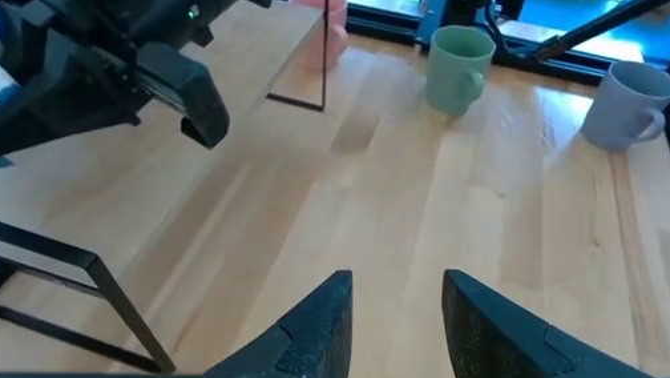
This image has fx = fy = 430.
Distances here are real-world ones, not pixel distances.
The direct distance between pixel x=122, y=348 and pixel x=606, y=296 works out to 49.5 centimeters.
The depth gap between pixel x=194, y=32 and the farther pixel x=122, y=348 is 10.9 centimeters.
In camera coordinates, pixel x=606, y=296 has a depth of 44.7 centimeters.
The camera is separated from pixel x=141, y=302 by 42.6 centimeters.
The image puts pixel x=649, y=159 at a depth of 59.9 centimeters.
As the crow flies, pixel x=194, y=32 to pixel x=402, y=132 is 37.7 centimeters.
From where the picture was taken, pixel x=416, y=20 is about 78.9 centimeters away.
